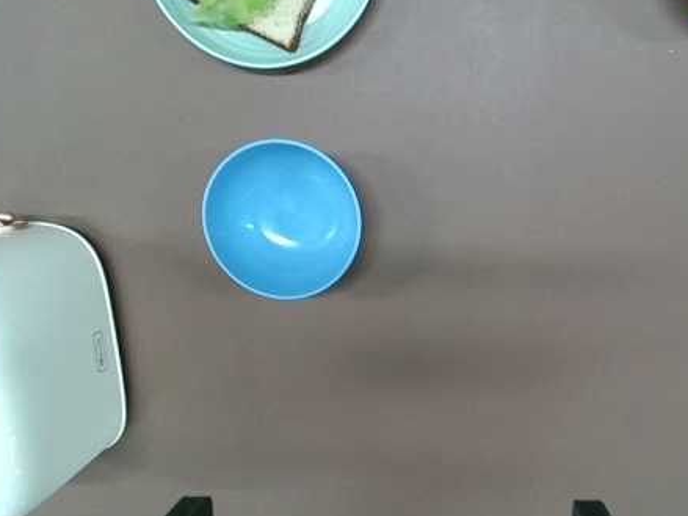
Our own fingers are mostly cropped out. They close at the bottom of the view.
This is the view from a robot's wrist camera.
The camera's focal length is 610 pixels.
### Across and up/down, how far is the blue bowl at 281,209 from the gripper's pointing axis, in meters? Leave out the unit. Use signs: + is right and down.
[-0.130, -0.094]

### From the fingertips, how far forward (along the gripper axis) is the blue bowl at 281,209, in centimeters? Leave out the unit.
40.0

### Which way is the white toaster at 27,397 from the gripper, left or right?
left

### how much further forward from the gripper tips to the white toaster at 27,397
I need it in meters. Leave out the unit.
0.290

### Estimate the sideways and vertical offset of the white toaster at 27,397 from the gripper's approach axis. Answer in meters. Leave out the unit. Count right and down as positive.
[-0.300, 0.051]

